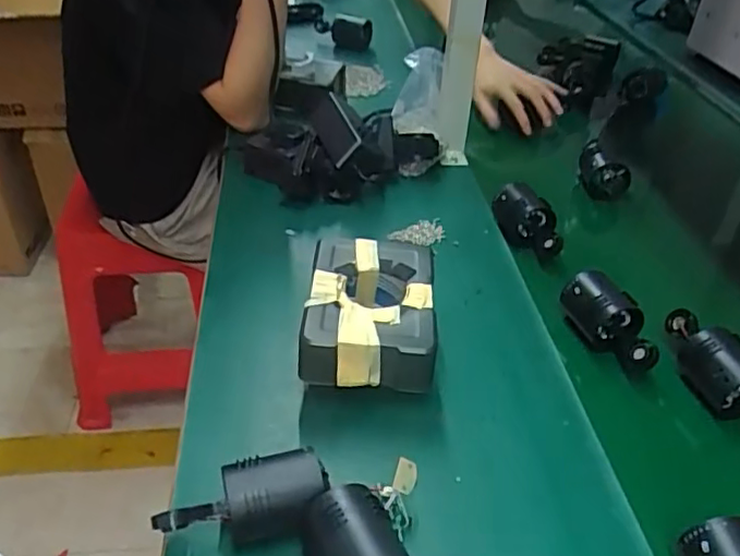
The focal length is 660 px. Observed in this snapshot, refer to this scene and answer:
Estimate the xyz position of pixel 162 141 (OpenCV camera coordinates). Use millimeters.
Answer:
(-334, -220, 1082)

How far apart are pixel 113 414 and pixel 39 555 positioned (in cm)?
34.4

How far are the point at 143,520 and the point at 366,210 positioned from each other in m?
0.87

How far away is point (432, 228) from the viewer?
815 millimetres

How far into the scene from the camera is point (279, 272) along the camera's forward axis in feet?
2.71

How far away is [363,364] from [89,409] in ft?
3.88

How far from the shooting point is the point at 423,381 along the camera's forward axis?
54.7cm

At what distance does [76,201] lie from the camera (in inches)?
50.16

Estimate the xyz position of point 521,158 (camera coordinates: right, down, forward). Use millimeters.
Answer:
(257, -202, 1139)

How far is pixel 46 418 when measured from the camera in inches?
63.41

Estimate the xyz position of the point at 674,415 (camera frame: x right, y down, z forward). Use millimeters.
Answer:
(293, 133, 633)

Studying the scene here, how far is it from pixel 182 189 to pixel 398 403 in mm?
728

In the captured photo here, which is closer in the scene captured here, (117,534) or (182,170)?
(182,170)

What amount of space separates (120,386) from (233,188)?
29.53 inches

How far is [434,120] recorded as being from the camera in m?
1.03

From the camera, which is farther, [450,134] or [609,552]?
[450,134]

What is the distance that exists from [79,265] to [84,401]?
1.141ft

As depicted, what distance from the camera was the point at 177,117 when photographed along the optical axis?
3.419 feet

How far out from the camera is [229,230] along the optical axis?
89.7 cm

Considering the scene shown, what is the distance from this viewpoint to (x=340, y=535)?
40.8cm

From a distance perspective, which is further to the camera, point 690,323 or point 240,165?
point 240,165

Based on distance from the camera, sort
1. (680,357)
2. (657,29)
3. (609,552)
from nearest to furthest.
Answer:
1. (609,552)
2. (680,357)
3. (657,29)

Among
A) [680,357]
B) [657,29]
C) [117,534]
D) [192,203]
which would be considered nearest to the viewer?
[680,357]
